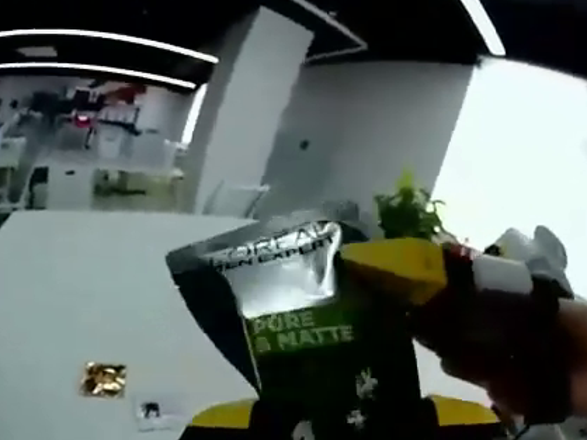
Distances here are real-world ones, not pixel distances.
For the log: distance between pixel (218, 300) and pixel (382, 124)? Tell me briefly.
Best guess: 3.02 m.
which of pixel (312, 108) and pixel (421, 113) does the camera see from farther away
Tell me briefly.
Pixel (312, 108) is the more distant one.
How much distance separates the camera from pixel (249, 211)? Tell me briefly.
Estimated at 1.62 m.
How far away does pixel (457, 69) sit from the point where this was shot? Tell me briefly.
Maybe 2.30 m.
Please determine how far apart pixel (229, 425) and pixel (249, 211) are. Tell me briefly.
Close to 1.56 m.
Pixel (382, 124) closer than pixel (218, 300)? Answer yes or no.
no
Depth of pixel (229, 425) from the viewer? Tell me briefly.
0.08 m from the camera.
